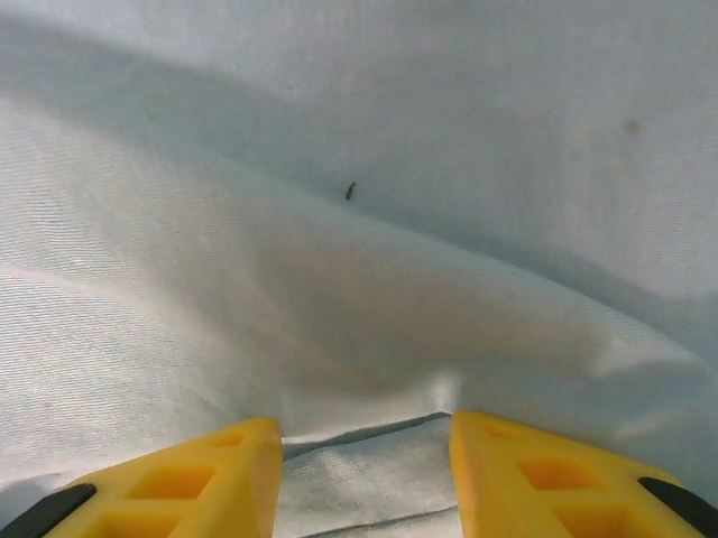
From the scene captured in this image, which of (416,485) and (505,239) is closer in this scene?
(505,239)

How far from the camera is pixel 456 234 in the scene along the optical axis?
8.8 centimetres

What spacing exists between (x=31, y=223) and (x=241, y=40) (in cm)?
5.7

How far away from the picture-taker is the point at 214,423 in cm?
10.4

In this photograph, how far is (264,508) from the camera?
8.0cm

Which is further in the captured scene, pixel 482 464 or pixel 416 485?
pixel 416 485

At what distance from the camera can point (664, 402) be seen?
0.10m

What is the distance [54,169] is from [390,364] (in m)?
0.08

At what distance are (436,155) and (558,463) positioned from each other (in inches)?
2.28

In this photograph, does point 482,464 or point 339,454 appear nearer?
point 482,464

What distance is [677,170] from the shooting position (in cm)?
8.4

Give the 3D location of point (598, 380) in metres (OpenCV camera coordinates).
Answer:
(0.054, 0.025, 0.098)

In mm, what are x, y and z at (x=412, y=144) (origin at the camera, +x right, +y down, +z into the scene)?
(10, -24, 83)

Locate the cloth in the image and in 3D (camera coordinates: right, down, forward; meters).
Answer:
(359, 460), at (0.000, 0.047, 0.107)

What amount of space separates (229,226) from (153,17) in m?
0.04

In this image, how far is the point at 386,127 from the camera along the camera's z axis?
3.23 inches

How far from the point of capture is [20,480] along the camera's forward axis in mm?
110

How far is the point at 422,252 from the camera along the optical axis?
0.294ft
